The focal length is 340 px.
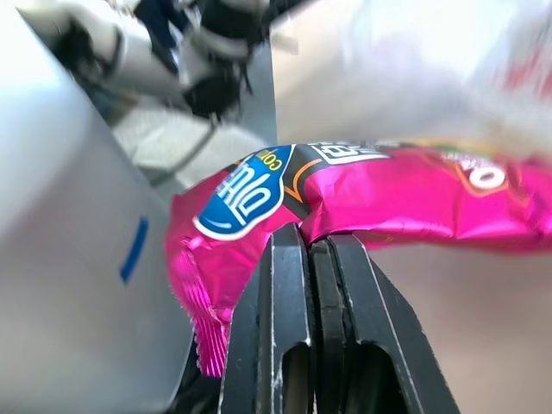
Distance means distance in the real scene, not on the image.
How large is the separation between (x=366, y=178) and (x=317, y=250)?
41 millimetres

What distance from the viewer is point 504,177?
0.11 metres

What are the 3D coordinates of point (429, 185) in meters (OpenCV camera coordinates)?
(0.048, -0.007, 0.102)

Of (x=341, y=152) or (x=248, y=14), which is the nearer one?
(x=341, y=152)

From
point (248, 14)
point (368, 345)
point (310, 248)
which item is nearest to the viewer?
point (368, 345)

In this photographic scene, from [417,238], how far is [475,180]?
3.0 centimetres

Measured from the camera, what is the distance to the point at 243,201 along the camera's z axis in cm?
12.8

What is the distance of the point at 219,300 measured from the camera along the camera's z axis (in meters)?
0.11

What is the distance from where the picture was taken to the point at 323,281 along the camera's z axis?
0.219 feet

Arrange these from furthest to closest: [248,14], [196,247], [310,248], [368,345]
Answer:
[248,14], [196,247], [310,248], [368,345]

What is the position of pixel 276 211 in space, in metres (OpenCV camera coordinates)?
(0.002, 0.001, 0.115)

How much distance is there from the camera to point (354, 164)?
114 mm

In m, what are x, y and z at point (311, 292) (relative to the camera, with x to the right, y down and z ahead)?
(0.008, 0.017, 0.066)

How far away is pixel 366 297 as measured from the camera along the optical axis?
0.207ft

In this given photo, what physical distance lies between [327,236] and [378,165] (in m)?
0.04

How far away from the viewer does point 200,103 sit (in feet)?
1.27

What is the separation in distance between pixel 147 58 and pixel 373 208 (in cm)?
31.9

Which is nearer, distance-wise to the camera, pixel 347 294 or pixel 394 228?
pixel 347 294

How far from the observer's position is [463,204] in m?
0.10

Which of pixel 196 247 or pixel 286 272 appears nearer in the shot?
pixel 286 272

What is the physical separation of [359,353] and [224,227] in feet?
0.25

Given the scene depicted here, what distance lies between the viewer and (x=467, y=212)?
96mm

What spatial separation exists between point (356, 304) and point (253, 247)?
54 mm
